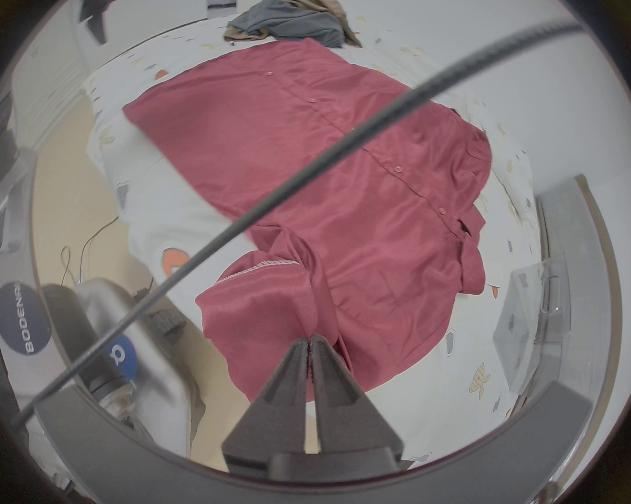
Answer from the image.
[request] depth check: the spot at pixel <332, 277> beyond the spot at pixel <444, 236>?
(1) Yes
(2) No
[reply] 2
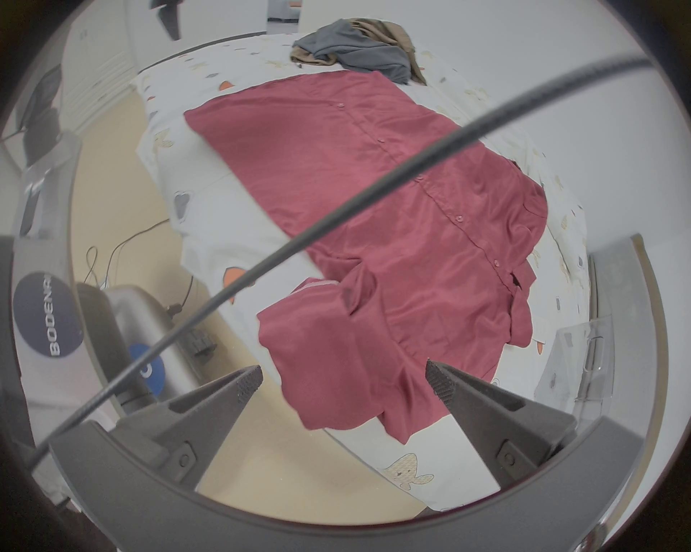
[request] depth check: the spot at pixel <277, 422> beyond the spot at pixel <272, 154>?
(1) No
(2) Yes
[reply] 2
